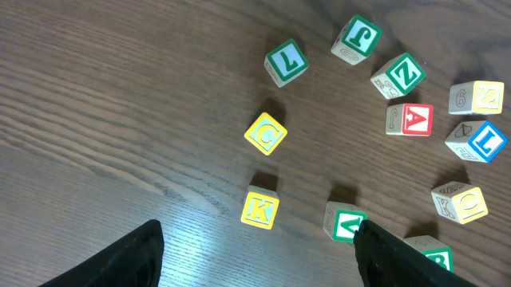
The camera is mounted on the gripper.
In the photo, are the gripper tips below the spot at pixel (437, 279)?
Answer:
No.
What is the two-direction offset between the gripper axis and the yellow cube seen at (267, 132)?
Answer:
The in-plane displacement from the gripper axis to the yellow cube seen at (267, 132) amounts to 9 mm to the right and 24 mm down.
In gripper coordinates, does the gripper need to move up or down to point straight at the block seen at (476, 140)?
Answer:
In the end effector's frame, pointing straight at the block seen at (476, 140) requires the gripper to move down.
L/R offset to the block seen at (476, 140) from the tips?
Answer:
For the block seen at (476, 140): 211 mm to the right.
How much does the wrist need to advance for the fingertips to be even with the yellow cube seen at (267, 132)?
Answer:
Approximately 148 mm.
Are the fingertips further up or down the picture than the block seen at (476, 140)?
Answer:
In the picture, the fingertips appear further down.
